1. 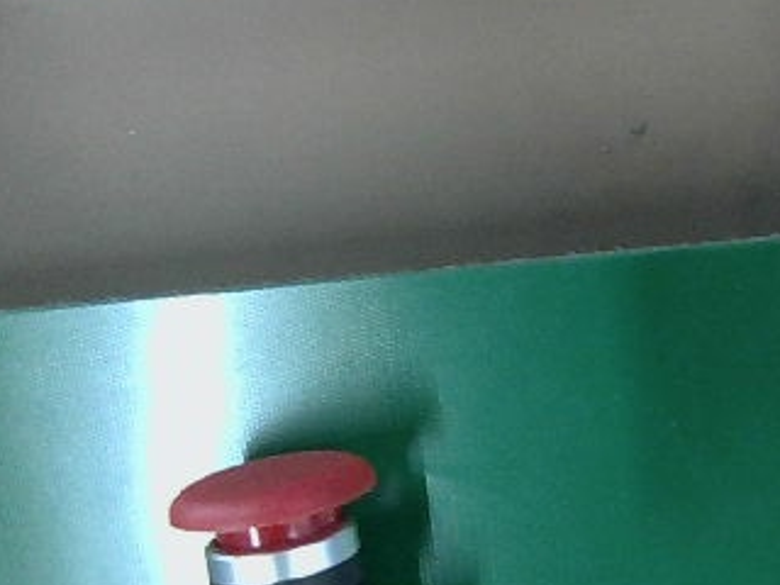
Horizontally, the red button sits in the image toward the left.
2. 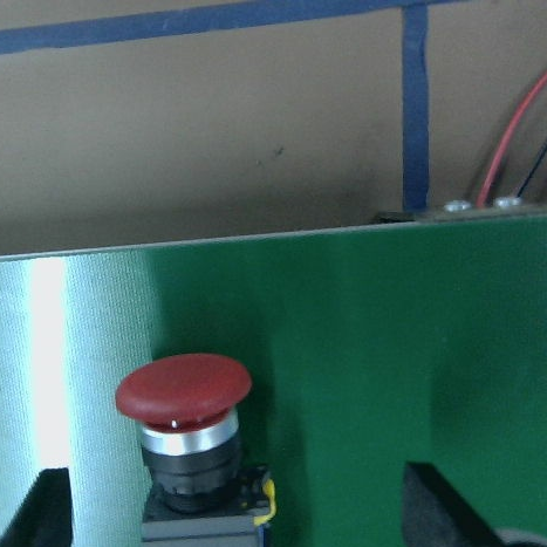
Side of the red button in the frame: left.
